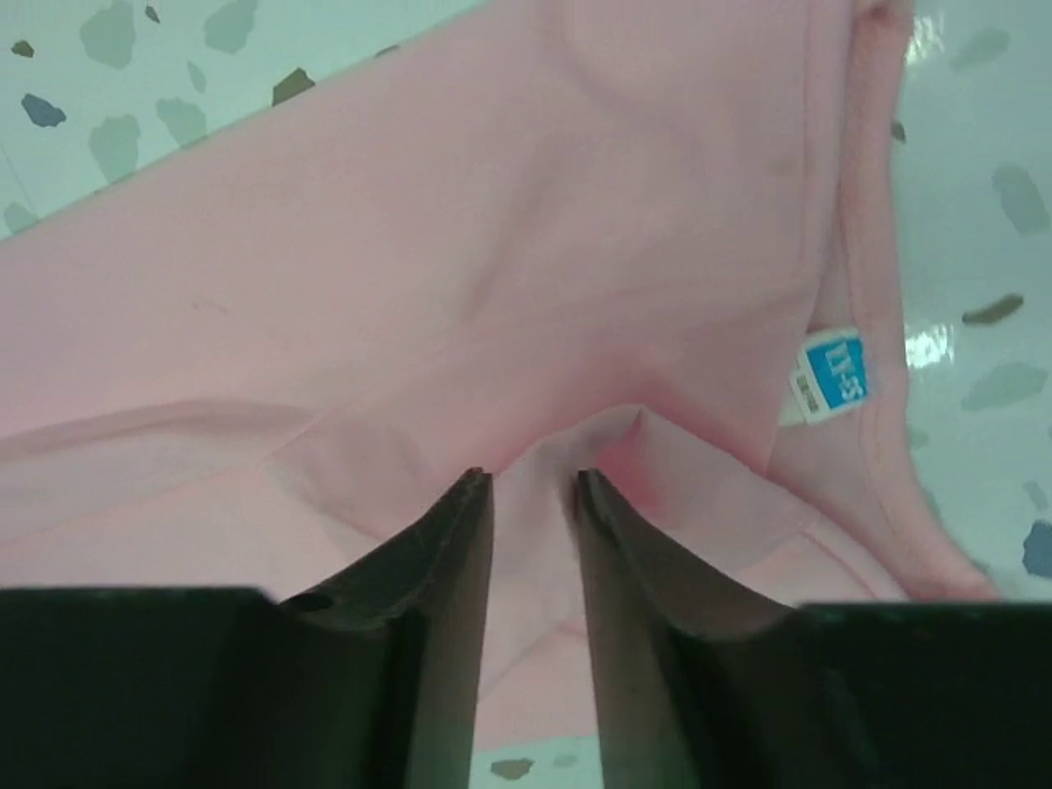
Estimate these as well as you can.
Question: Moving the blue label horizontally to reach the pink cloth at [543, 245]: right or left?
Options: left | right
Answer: left

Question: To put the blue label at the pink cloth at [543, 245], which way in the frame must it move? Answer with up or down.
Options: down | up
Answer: up

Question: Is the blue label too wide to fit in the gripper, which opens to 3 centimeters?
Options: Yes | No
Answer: No

